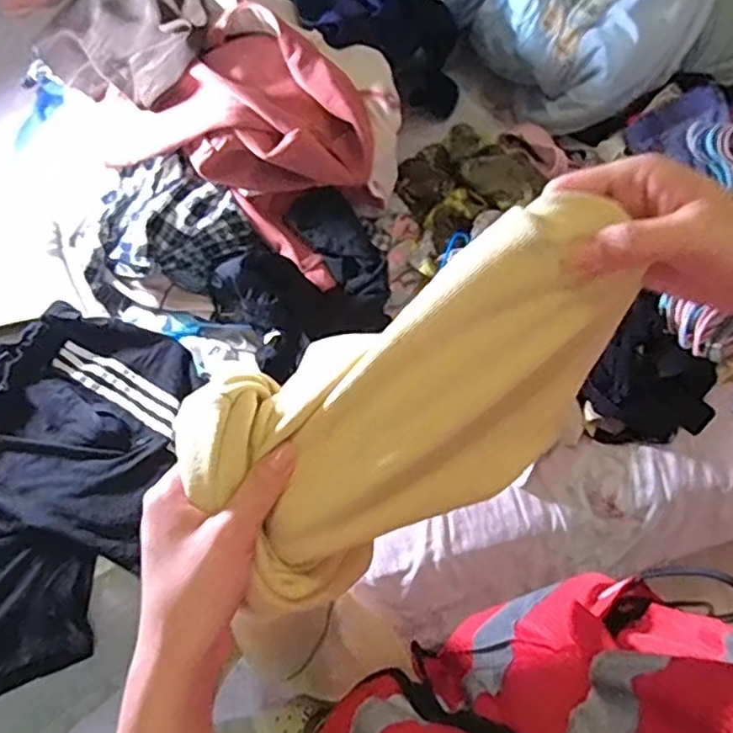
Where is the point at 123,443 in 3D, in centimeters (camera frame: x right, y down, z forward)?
(-31.0, 9.7, 83.4)

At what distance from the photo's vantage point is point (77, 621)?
761mm

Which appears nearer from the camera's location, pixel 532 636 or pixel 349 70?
pixel 532 636

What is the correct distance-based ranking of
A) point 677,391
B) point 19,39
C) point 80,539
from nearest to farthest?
1. point 80,539
2. point 677,391
3. point 19,39

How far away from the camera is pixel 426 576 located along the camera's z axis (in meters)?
0.94

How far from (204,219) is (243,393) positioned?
627 mm

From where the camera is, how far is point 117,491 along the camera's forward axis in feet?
2.67

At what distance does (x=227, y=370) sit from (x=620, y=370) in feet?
1.89

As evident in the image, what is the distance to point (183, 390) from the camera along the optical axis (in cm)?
90.7

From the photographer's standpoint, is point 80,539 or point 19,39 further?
point 19,39

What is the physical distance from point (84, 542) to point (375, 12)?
837 millimetres

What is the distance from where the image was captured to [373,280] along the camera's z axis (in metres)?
1.00

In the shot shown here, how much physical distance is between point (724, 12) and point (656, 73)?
27.9 centimetres

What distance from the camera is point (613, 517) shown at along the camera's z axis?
0.99 metres

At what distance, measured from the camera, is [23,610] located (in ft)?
2.48

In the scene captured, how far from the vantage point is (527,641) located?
0.47 m

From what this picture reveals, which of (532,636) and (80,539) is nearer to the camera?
(532,636)

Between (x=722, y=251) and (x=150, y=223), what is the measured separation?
2.555 ft

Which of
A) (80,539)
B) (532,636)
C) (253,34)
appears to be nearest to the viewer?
(532,636)

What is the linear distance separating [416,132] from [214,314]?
1.674 ft

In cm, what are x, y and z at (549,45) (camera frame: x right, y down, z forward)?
(28.3, -49.9, 101.5)

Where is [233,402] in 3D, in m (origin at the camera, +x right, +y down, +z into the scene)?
(-0.074, 0.020, 0.363)

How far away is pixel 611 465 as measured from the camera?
1002mm
